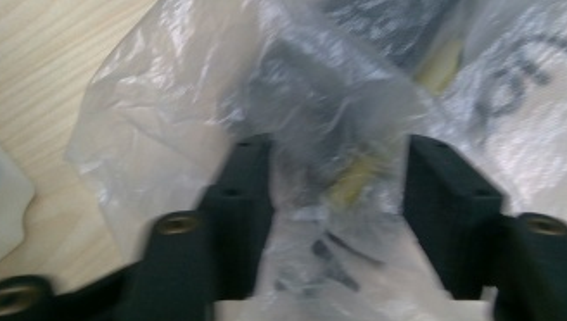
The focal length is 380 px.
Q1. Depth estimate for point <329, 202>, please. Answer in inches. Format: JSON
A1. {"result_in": 6.5}

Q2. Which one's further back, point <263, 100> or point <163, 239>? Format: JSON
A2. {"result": "point <263, 100>"}

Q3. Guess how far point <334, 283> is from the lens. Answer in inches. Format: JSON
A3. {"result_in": 6.1}

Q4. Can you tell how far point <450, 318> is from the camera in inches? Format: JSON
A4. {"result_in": 5.9}

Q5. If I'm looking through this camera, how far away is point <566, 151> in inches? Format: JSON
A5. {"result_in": 6.3}

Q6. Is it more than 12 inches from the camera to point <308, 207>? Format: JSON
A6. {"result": false}

